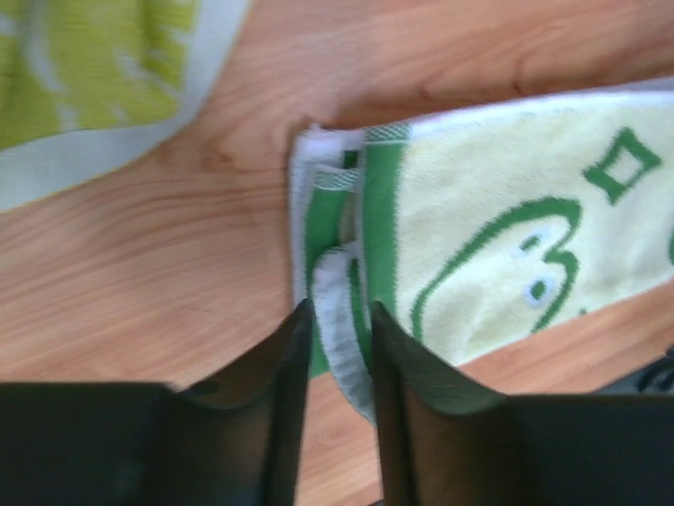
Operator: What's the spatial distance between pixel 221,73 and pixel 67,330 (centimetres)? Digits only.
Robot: 10.6
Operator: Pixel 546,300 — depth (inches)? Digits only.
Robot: 9.1
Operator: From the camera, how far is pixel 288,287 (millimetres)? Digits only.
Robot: 174
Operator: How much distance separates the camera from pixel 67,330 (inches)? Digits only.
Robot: 5.7
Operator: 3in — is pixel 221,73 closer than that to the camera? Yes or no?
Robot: No
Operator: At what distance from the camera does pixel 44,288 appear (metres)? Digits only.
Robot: 0.133
